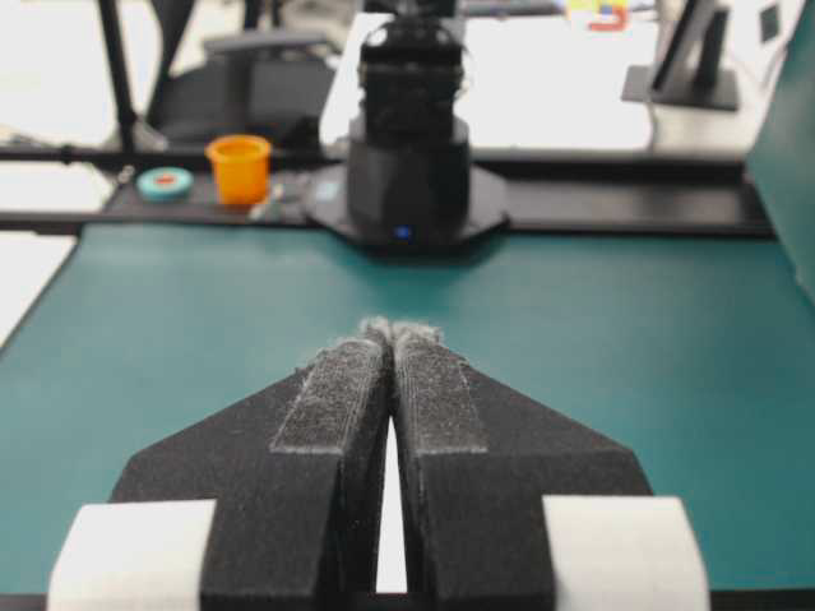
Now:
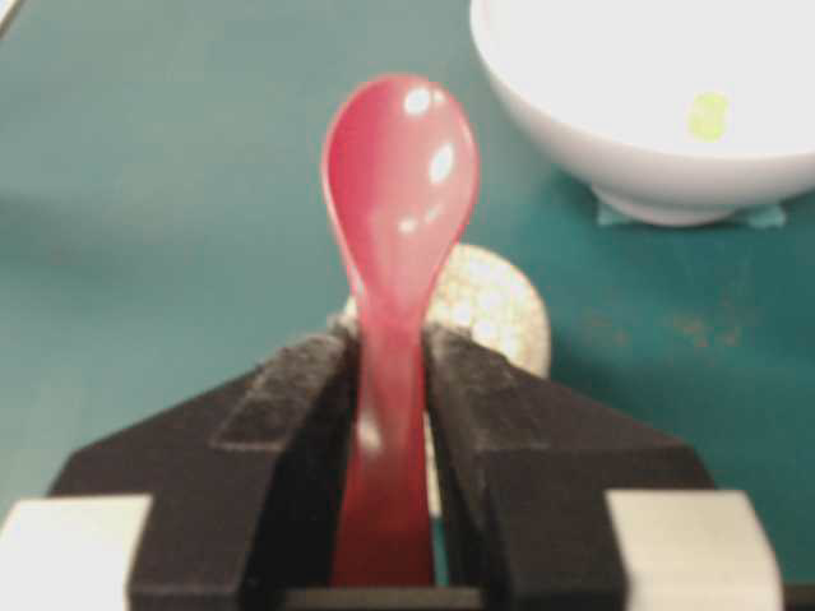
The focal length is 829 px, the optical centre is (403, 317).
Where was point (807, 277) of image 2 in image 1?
out of view
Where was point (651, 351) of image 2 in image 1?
out of view
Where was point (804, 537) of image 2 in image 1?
out of view
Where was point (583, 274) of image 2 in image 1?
out of view
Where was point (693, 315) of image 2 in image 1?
out of view
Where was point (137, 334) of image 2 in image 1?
out of view
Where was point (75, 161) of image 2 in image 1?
out of view
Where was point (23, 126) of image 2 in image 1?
out of view
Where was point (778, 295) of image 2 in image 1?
out of view
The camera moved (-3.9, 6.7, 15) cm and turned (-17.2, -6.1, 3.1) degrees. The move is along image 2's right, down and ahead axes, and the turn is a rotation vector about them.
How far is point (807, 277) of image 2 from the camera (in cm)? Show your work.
Match in image 1: out of view, so can't triangulate
Estimated depth ≈ 28.6 cm
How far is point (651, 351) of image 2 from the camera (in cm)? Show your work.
Match in image 1: out of view, so can't triangulate
Estimated depth ≈ 27.3 cm
